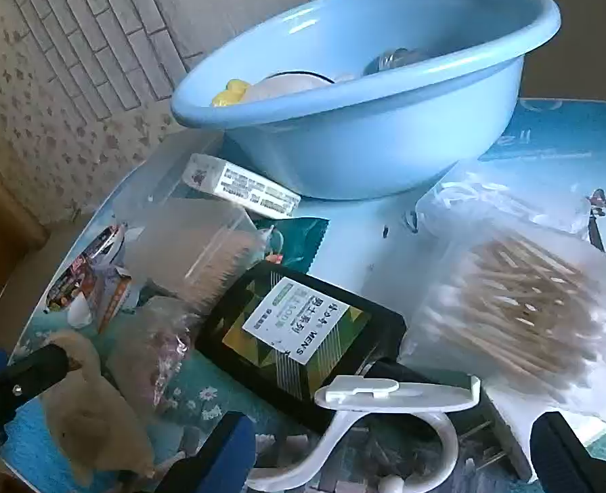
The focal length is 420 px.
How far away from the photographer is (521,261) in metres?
0.136

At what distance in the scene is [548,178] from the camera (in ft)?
0.697

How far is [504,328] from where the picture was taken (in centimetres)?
12.7

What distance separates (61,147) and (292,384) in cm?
157.4

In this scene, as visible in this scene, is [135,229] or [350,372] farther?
[135,229]

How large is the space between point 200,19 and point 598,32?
77.0cm

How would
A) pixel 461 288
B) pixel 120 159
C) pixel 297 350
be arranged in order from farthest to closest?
pixel 120 159
pixel 297 350
pixel 461 288

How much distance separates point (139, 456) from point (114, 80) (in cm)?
111.5

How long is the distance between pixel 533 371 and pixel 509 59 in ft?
0.422

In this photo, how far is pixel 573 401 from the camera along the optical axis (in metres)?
0.099

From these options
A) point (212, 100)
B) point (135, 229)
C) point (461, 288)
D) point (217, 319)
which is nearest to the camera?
point (461, 288)

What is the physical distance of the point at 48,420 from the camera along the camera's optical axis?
0.538 ft

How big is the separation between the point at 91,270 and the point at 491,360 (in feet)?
0.865

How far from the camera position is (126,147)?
122.8 cm

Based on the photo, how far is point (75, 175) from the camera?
146.6 cm

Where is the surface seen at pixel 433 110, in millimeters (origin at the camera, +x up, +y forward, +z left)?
(66, 183, -59)

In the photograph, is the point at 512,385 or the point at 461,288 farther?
the point at 461,288

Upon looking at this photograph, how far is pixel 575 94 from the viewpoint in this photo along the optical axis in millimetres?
604

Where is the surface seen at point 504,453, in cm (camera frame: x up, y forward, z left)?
(-7.5, 12.5, -7.2)

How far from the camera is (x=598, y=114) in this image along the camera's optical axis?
239 mm

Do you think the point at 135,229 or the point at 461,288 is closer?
the point at 461,288

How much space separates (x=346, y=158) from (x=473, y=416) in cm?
14.0

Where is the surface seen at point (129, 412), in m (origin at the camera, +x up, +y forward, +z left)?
(-0.079, 0.187, 0.092)
